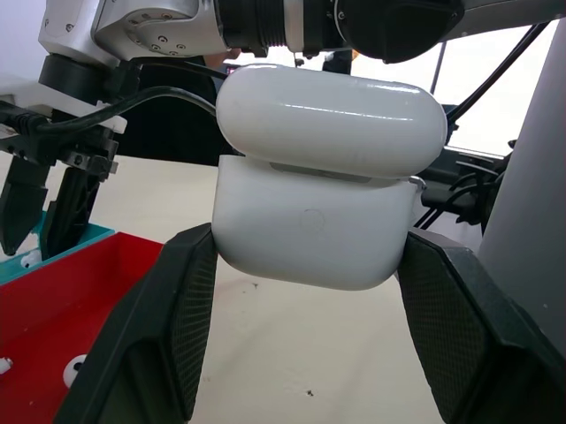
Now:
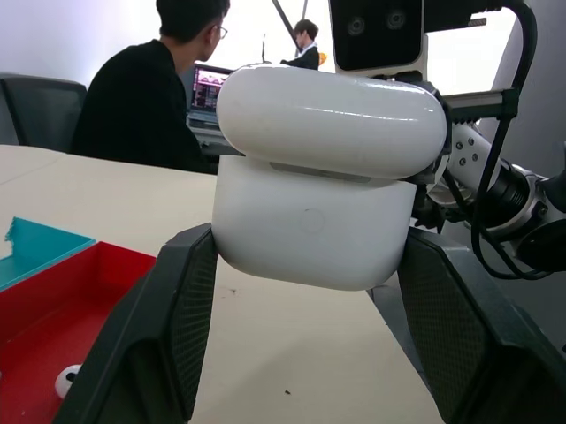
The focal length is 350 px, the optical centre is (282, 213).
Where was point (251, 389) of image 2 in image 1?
[271, 389]
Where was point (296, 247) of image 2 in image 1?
moved
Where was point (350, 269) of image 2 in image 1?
moved
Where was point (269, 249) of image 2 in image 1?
moved
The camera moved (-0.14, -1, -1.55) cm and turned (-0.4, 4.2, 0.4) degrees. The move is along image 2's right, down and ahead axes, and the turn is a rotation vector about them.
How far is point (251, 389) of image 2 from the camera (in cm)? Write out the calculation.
In image 1: (271, 389)
Lens distortion: small
With the camera's turn undone = (271, 389) rotated by (0.4, -4.2, -0.4) degrees = (247, 387)
Disparity in x = 247 - 251 = -4 px, too small to triangulate
Depth ≈ 23.2 cm
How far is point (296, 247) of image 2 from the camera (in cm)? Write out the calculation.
In image 1: it moved, so can't triangulate
Depth ≈ 8.7 cm
